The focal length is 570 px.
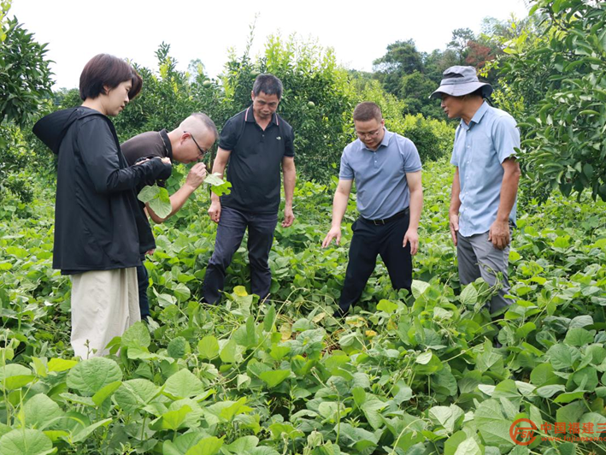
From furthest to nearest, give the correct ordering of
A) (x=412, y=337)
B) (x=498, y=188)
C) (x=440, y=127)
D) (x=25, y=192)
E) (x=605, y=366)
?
(x=440, y=127) > (x=25, y=192) > (x=498, y=188) > (x=412, y=337) > (x=605, y=366)

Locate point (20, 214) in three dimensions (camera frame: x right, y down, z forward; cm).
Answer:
(-428, -20, 873)

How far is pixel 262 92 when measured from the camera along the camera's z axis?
4461 mm

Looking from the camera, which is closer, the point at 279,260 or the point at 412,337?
the point at 412,337

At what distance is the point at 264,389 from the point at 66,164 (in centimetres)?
142

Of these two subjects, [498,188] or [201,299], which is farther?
[201,299]

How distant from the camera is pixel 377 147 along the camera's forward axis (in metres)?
4.35

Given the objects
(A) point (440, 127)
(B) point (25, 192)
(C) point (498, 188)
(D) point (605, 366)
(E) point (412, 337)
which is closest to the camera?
(D) point (605, 366)

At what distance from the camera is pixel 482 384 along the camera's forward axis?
2.58 metres

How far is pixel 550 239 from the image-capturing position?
566 centimetres

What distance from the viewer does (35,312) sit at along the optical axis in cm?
348

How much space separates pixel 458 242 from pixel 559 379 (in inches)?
58.2

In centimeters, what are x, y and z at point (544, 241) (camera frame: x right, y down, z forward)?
(236, 14, 560)

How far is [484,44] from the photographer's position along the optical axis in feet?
161

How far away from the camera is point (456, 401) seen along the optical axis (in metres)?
2.66

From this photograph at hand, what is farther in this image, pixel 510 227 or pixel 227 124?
pixel 227 124

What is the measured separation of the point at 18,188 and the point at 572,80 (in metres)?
4.50

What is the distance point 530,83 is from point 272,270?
560cm

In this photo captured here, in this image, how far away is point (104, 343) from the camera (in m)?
2.82

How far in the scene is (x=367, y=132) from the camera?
422 centimetres

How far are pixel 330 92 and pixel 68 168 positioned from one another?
243 inches

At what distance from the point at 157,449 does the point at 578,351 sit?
1.76m

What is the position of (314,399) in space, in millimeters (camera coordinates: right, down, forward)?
(50, 723, 2414)
